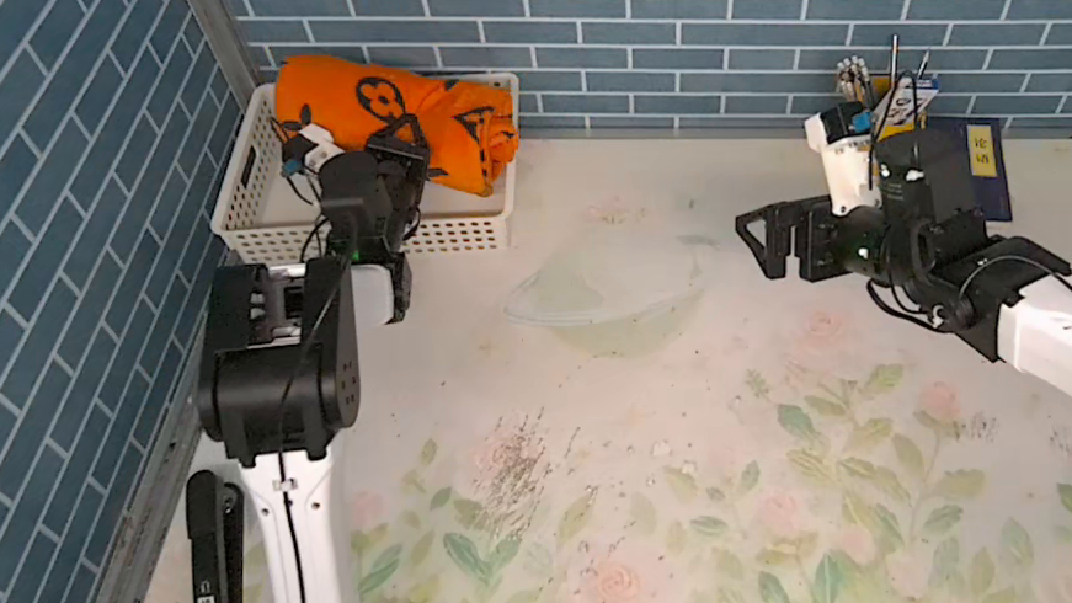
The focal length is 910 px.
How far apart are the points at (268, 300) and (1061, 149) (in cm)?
100.8
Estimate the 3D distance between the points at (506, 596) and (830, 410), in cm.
37.8
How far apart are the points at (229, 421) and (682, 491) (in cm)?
45.6
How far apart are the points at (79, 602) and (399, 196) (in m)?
0.49
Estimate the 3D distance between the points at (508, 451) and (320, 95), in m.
0.44
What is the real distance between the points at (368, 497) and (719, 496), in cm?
35.3
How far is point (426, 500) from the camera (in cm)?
91.0
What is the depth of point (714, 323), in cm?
104.7
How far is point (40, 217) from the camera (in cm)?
80.2
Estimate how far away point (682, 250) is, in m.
1.12
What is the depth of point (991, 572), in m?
0.87
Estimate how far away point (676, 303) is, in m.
1.06
